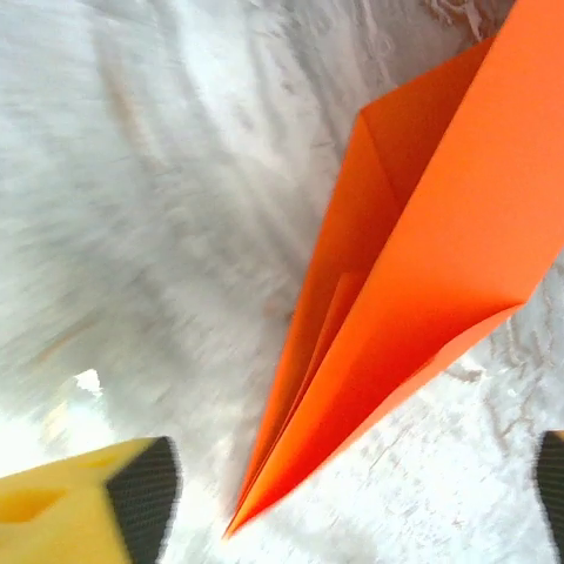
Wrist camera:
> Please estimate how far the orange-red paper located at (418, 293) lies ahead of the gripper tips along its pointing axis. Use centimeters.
3.7 centimeters.
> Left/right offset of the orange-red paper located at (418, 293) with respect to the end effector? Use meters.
Right by 0.016 meters.
